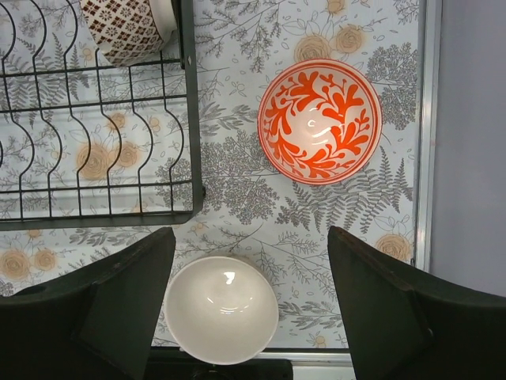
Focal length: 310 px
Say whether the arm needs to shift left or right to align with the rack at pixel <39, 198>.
Left, I think.
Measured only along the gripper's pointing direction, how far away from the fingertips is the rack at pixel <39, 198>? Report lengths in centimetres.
Approx. 15.5 centimetres.
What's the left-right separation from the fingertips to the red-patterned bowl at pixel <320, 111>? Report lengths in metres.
It's 0.071 metres to the right.
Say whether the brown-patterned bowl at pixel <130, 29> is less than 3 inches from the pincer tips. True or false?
false
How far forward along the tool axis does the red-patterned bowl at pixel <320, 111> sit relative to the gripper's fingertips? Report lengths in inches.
7.7 inches ahead.
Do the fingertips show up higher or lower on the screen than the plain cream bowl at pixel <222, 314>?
The fingertips are higher in the camera image.
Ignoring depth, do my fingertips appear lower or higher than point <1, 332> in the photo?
In the photo, the fingertips appear higher than point <1, 332>.
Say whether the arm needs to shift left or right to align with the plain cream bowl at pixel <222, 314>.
Left.
